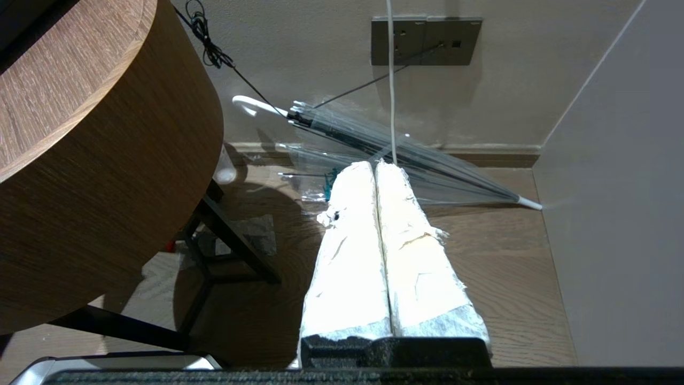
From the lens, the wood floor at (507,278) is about 74 centimetres away.
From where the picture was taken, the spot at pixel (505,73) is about 61 centimetres away.
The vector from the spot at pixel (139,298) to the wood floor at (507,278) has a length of 84 centimetres.
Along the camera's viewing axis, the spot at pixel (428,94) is 68 centimetres out.
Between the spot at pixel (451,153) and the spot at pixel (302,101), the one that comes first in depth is the spot at pixel (302,101).
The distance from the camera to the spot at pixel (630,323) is 51 centimetres.
